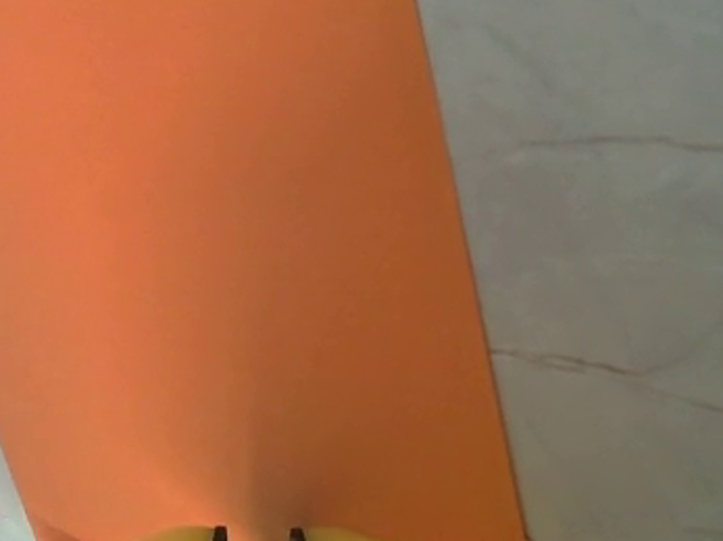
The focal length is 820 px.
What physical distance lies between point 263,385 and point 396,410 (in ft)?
0.057

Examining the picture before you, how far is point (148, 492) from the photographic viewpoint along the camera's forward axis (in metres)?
0.111

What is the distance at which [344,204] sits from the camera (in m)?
0.072

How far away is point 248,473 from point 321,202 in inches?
1.49

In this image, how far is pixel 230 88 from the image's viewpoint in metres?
0.075

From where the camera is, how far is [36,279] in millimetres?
111

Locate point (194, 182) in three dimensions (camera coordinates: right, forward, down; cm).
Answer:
(-1.7, 8.3, -0.9)

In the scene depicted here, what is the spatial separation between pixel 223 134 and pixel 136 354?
3.7 cm

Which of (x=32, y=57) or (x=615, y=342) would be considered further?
(x=32, y=57)

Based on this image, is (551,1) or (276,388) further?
(276,388)

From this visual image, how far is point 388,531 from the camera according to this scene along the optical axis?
0.083 meters

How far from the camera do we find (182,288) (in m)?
0.091

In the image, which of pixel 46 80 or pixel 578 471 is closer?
pixel 578 471

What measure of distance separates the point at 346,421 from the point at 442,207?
0.026 meters

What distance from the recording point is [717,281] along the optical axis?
0.183 ft

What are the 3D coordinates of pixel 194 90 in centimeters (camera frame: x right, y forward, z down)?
(-1.6, 7.8, -1.8)

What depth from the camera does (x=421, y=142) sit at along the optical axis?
0.214 ft

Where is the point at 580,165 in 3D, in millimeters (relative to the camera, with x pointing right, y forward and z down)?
(15, 59, -7)

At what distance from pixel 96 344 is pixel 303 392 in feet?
0.122

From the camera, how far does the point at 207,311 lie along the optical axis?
0.089 m
